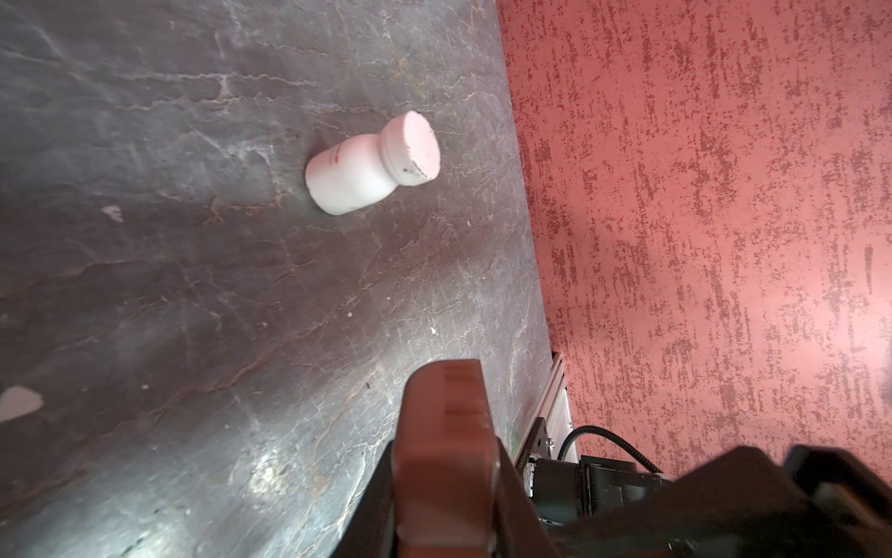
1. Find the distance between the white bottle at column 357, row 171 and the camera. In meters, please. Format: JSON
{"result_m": 0.162}
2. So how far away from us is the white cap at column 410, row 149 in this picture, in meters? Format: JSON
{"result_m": 0.148}
